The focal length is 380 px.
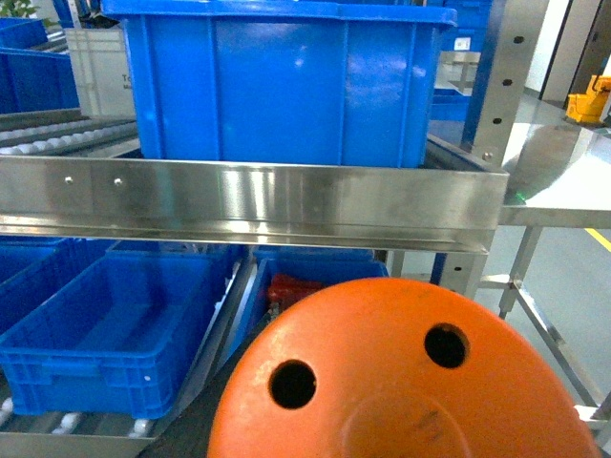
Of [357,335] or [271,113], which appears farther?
[271,113]

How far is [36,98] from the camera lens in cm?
112.3

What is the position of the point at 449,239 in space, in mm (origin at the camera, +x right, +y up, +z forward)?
(163, -1, 457)

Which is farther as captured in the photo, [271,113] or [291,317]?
[271,113]

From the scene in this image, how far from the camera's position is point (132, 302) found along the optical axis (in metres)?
1.15

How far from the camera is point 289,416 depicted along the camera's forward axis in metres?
0.07

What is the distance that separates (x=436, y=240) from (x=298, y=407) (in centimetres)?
41.4

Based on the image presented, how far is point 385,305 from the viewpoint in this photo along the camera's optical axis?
79 mm

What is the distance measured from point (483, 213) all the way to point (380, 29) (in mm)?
229

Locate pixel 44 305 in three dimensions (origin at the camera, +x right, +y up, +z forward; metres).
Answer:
(-0.590, -0.149, 0.841)

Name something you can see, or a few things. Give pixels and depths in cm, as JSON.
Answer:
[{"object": "orange cap", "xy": [401, 372], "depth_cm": 7.2}]

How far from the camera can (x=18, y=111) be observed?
1054 millimetres

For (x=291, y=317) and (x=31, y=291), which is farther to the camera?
(x=31, y=291)

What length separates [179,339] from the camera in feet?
2.73

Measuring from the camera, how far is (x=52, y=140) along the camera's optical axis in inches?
27.36

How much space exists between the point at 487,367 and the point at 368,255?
3.472 feet

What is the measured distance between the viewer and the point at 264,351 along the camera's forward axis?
7.8cm

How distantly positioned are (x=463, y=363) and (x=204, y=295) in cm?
99.3
